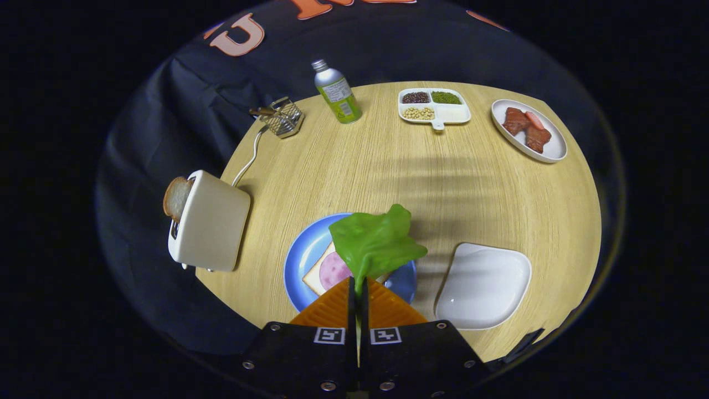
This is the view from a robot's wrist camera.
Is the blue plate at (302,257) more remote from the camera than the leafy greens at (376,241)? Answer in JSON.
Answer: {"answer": true}
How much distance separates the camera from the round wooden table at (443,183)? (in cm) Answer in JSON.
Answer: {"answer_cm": 26.8}
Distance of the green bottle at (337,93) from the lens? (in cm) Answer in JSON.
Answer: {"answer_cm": 30.0}
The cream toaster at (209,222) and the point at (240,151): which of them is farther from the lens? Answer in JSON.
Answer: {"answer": "point at (240,151)"}
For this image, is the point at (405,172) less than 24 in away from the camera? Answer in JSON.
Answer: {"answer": true}
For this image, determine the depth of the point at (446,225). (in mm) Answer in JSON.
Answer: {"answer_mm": 245}
